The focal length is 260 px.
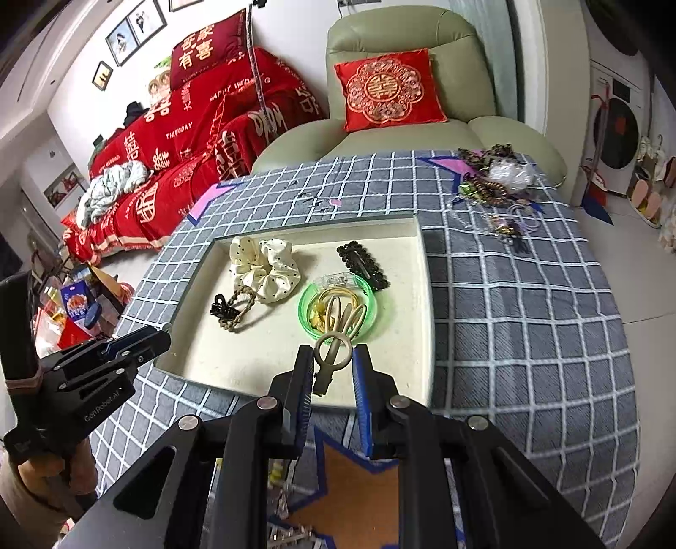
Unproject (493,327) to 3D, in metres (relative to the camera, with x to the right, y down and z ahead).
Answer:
(0.153, 0.037, 0.209)

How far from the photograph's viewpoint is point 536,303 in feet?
0.68

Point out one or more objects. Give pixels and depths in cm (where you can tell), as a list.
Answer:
- braided tie (240,315)
- green bangle (304,310)
- cream-lined tray (427,295): 21.7 cm
- green armchair (405,38)
- beige loop hair clip (324,375)
- black barrette (363,262): 28.7 cm

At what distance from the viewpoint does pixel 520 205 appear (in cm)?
28.8

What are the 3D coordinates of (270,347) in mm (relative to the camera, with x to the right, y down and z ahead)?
(-62, 61, 259)

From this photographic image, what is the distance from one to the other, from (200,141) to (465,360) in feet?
6.04

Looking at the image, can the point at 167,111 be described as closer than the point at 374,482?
No

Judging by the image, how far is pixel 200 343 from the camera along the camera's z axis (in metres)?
0.29

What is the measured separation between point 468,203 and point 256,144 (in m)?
0.87

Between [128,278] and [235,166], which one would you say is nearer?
[235,166]

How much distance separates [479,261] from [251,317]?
26.8cm

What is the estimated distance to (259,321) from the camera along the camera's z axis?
0.28 m

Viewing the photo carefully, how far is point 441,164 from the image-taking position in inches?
15.53

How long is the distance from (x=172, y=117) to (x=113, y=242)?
1.04m

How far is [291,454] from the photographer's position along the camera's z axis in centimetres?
6.2

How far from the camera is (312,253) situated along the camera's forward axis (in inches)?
12.89

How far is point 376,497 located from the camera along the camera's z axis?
0.15m
